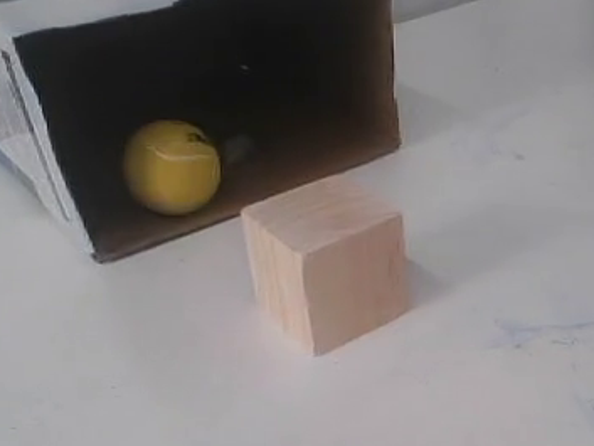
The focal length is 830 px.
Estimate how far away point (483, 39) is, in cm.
82.1
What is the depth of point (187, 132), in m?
0.49
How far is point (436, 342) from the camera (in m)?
0.42
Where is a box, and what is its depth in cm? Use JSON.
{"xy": [83, 42], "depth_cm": 43.6}
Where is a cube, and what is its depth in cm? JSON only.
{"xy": [325, 244], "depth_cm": 38.6}
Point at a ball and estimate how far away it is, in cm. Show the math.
Location: (172, 170)
Opposite edges: (123, 168), (221, 168)
Size in the image = 221 - 123 = 98 px
Actual size: about 5.9 cm
Distance = focal length * actual size / size in the image = 830 * 5.9 / 98 = 50.0 cm
